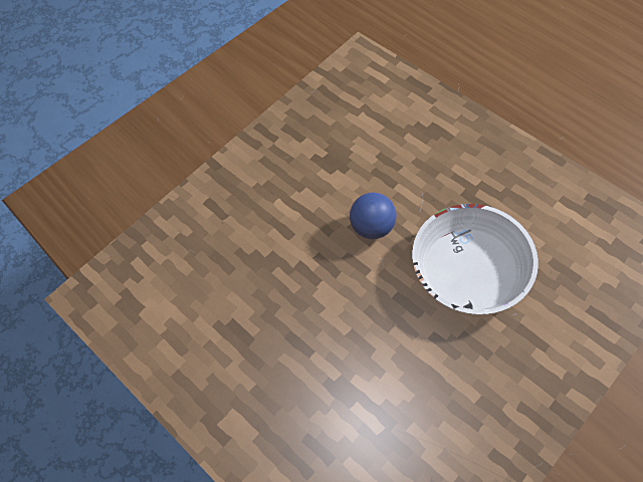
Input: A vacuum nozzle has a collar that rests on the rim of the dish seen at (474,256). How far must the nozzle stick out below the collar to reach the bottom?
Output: 2.2 cm
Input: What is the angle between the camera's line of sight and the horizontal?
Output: 61 degrees
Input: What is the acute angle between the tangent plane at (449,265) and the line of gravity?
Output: 90 degrees
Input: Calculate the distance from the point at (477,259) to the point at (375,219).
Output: 9.4 cm
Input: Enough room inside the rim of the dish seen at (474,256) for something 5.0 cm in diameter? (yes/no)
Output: yes
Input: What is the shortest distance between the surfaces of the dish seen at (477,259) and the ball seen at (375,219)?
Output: 2.2 cm
